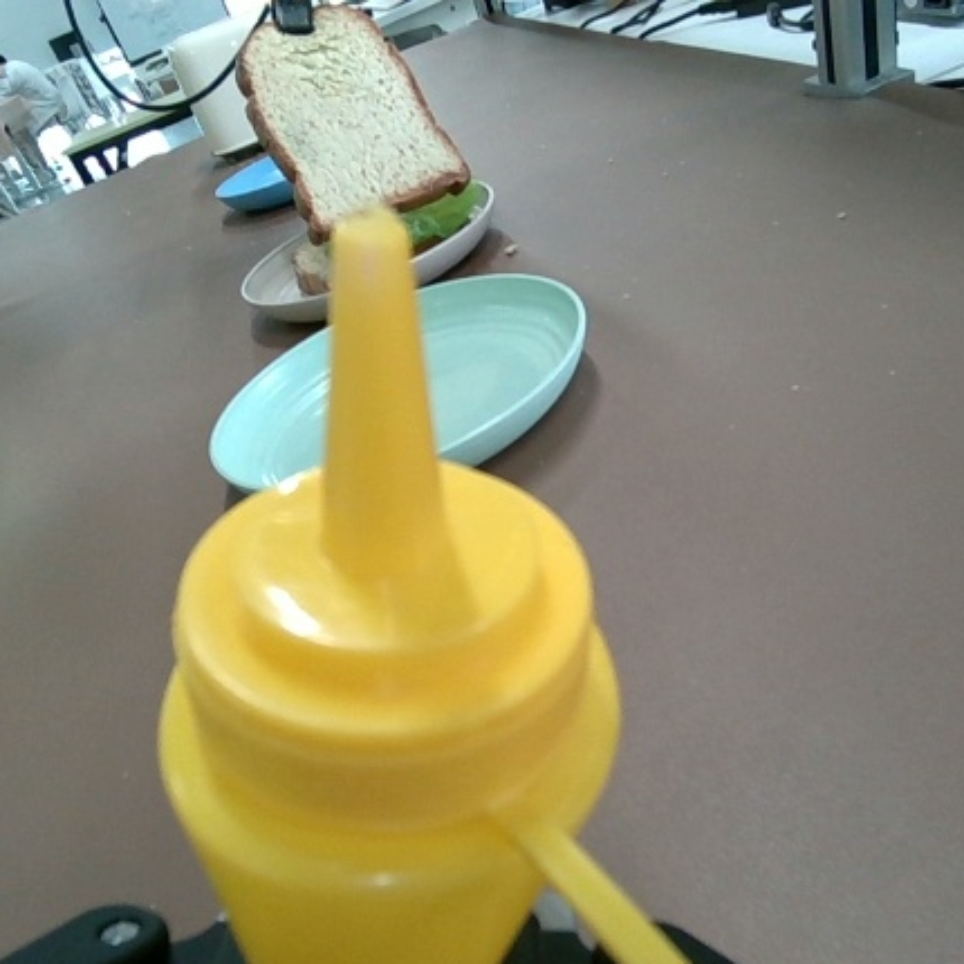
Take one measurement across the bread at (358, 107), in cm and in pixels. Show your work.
Real size: about 11.0 cm
Opposite edges: (269, 154), (413, 80)
Size in the image = sqrt((413 - 269)^2 + (154 - 80)^2) = 162 px
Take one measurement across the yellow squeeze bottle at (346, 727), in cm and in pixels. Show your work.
Real size: about 4.2 cm
Opposite edges: (170, 795), (597, 632)
Size in the image = sqrt((597 - 170)^2 + (795 - 632)^2) = 457 px
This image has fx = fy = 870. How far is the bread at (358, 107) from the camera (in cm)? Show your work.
Depth = focal length * real size / size in the image = 870 * 11.0 / 162 = 59.1 cm
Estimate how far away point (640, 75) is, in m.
0.879
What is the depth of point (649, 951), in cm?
7.6
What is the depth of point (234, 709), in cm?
7.0
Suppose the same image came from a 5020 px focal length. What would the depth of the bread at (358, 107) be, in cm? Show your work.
Depth = focal length * real size / size in the image = 5020 * 11.0 / 162 = 340.9 cm
